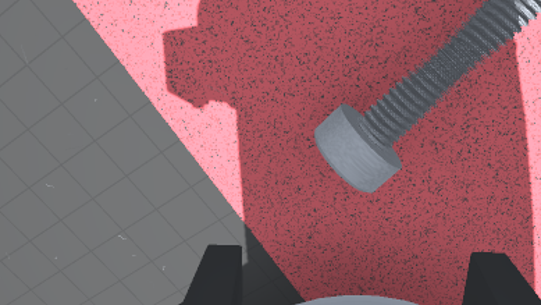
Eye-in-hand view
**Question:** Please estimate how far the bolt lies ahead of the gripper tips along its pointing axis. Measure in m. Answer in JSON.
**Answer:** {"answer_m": 0.088}

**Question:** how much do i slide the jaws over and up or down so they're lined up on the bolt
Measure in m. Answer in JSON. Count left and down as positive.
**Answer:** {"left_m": -0.059, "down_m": -0.049}

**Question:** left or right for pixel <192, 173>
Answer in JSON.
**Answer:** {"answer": "left"}

